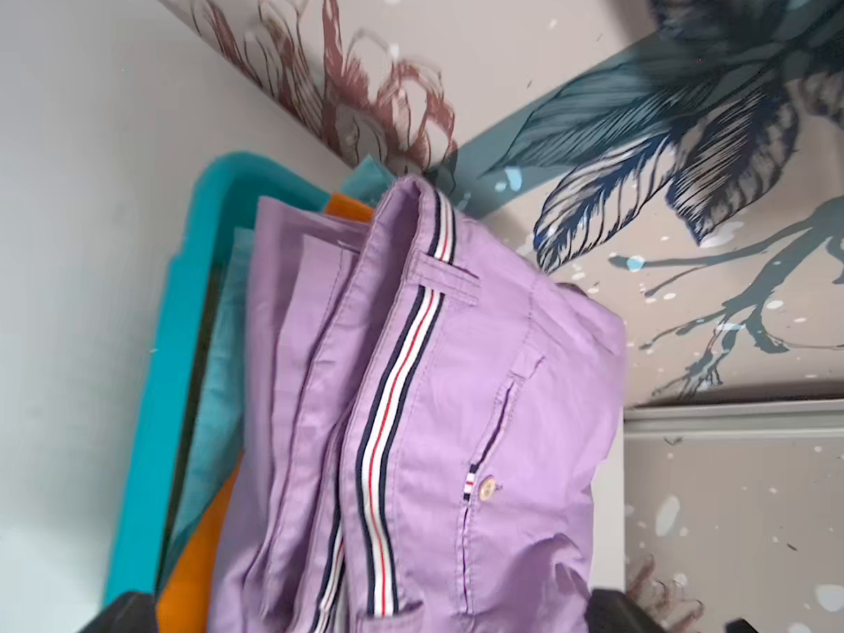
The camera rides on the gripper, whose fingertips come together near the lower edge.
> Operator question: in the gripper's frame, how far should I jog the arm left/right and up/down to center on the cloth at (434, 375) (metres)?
right 0.028 m and down 0.027 m
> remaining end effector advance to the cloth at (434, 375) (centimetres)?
~13.3 cm
